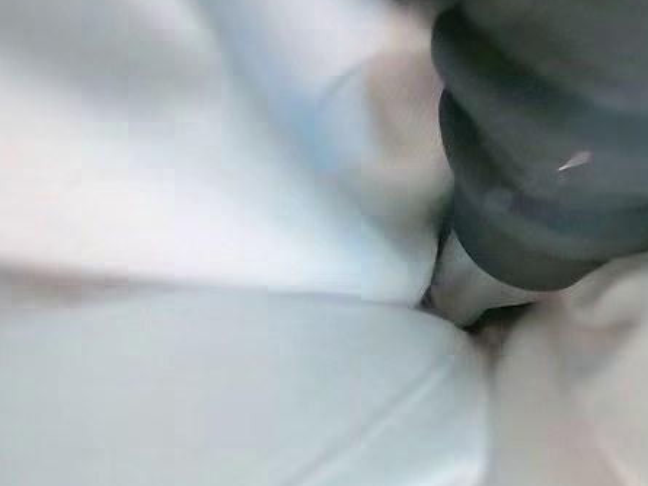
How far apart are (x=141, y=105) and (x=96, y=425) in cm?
4.9

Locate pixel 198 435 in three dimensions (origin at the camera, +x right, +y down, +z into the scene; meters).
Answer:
(-0.021, 0.032, 0.076)

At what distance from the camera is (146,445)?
74 millimetres

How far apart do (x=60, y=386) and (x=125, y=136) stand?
0.040m

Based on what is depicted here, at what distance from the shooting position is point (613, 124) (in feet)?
0.183

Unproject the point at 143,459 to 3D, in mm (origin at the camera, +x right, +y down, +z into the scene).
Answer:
(-28, 34, 73)

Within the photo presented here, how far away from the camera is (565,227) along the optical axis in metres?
0.063

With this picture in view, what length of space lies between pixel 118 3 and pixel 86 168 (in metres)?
0.023

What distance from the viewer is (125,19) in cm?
6.6

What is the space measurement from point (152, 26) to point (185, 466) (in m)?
0.066

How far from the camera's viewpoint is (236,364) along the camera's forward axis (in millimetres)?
80

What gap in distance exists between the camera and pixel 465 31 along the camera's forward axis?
0.196 feet

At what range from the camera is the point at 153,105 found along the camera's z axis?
0.228 ft

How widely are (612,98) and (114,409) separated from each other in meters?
0.085

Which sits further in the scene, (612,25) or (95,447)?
(95,447)

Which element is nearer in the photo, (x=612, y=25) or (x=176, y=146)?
(x=612, y=25)

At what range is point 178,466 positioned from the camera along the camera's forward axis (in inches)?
2.90

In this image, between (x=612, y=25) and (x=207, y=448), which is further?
(x=207, y=448)

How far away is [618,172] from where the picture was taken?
58mm

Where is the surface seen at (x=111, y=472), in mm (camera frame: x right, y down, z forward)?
(-32, 35, 71)
